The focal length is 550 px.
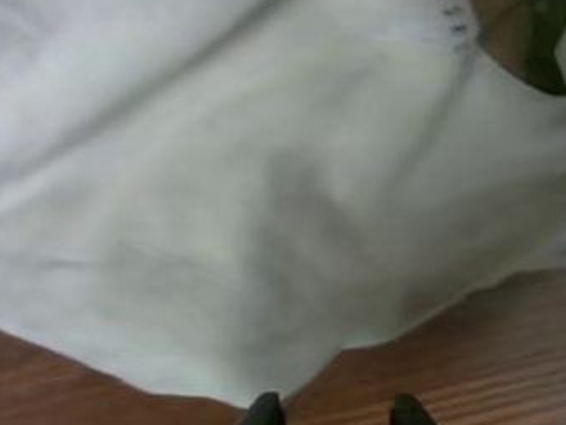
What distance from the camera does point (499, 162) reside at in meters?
0.15

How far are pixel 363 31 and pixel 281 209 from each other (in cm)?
5.0

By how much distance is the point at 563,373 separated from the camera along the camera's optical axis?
18.4cm

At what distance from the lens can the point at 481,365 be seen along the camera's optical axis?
179mm

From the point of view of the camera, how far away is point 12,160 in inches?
5.38

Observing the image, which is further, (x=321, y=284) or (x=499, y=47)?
(x=321, y=284)

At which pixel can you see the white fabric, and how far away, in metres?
(224, 175), 0.141 metres

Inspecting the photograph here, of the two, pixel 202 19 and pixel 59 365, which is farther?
pixel 59 365

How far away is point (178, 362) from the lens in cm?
15.9

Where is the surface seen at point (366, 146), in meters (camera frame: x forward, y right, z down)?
(0.144, 0.023, -0.017)

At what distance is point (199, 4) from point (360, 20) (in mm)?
38

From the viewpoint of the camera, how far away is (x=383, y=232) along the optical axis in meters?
0.15

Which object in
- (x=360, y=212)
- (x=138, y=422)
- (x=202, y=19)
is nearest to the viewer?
(x=202, y=19)

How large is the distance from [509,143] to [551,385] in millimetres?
97

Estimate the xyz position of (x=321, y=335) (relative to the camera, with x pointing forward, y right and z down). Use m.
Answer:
(0.163, 0.012, 0.037)

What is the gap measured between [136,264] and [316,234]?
4.8cm

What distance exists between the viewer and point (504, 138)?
0.14 meters

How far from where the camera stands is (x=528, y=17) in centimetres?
13.4
